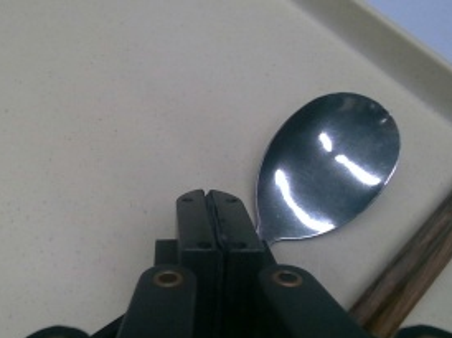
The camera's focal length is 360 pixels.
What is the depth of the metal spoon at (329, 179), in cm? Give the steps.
Real size ≈ 3.7 cm
Edges: (279, 129), (362, 212)
Apparent size = √((362 − 279)² + (212 − 129)²) = 117 px
Depth = focal length × real size ÷ apparent size = 360 × 3.7 ÷ 117 = 11.4 cm
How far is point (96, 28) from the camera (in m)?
0.148
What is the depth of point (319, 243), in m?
0.112
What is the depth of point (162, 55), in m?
0.142
